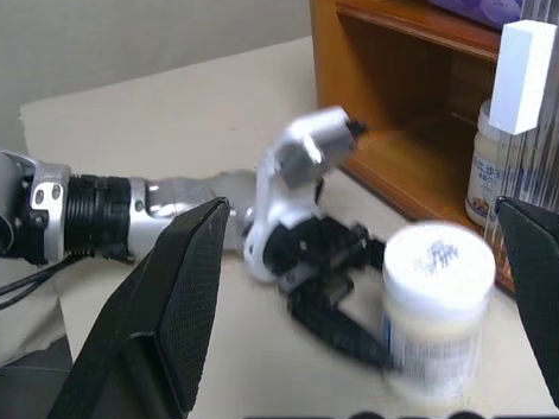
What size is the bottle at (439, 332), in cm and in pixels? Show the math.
Real size ≈ 9.7 cm
Endpoints: (439, 222), (439, 406)
Apparent size = 406 − 222 = 184 px
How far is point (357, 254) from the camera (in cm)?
29.5
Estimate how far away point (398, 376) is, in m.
0.245
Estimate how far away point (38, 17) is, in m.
0.818
